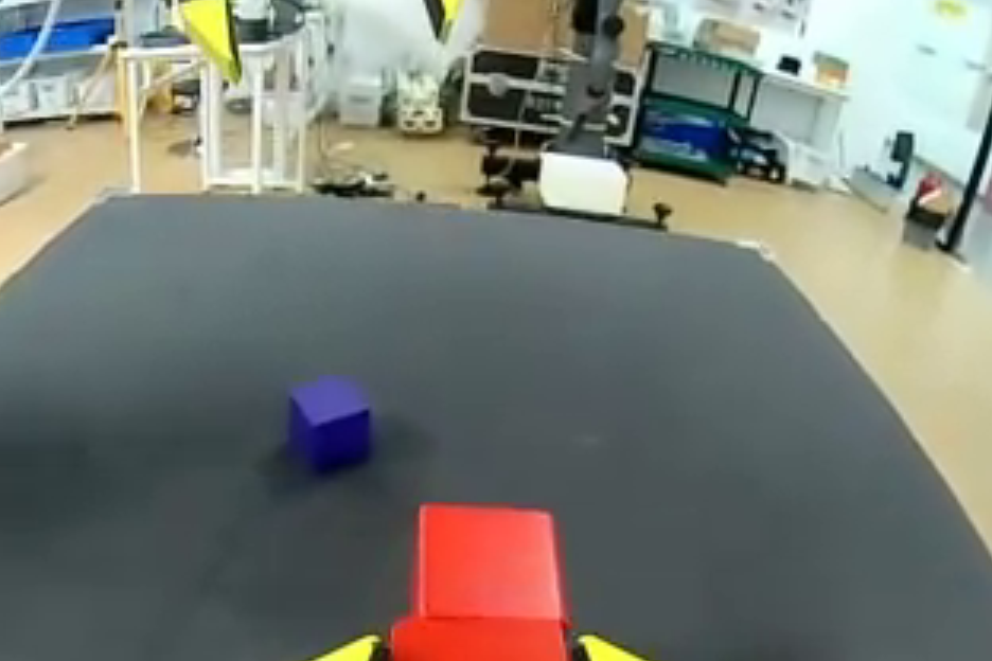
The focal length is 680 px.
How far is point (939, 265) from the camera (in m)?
3.238
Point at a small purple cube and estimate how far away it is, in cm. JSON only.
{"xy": [332, 411], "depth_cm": 30.8}
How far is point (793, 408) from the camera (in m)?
0.418
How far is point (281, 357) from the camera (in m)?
0.385
